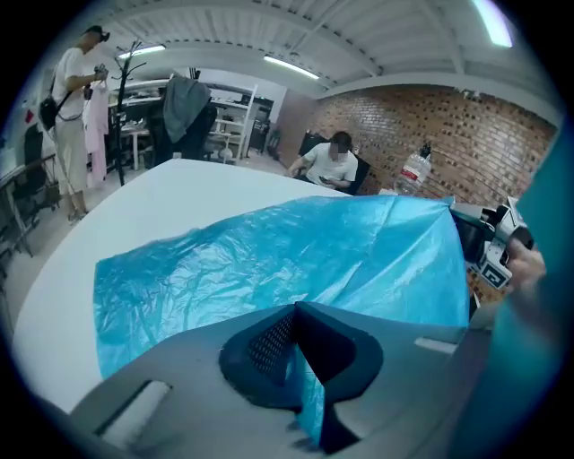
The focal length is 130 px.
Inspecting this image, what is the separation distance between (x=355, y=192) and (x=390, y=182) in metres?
0.546

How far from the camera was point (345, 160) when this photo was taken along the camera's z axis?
1151mm

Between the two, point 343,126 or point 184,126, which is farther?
point 343,126

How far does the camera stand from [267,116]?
3.767m

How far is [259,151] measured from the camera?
460.9 cm

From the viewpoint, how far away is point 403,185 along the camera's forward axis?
1.041 meters

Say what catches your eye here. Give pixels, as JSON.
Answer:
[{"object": "bag", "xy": [295, 261]}]

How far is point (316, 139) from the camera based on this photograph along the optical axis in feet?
6.911

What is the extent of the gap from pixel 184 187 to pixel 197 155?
3.168ft

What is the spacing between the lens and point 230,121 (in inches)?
95.76

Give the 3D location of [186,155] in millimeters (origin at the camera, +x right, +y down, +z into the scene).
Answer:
(-787, -578, 796)

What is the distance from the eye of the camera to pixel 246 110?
2.544m

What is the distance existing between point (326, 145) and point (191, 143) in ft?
3.852

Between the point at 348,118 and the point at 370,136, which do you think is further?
the point at 348,118

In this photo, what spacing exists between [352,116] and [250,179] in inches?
109.86

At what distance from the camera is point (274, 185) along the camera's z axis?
1.294ft

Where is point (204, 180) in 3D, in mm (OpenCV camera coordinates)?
(-207, -125, 286)

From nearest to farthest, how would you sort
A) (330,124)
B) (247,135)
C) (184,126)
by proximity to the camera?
(184,126) < (330,124) < (247,135)
